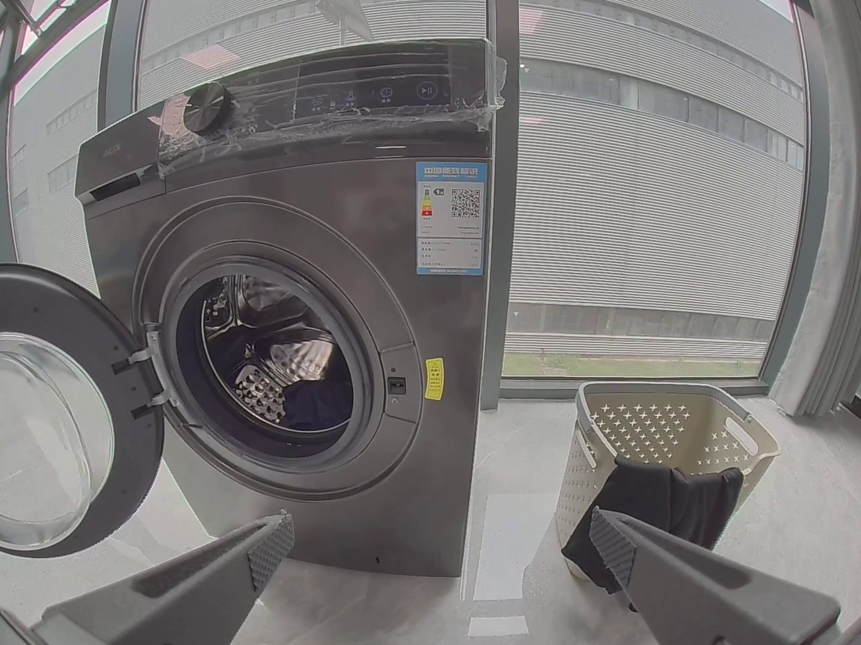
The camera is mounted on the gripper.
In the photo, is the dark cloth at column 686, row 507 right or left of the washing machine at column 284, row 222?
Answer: Right
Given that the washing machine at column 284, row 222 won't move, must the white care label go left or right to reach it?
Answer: Left
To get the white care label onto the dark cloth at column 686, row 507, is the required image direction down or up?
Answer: Down
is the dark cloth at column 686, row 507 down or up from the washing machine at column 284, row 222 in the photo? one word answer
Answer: Down
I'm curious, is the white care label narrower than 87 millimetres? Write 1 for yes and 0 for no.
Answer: 1
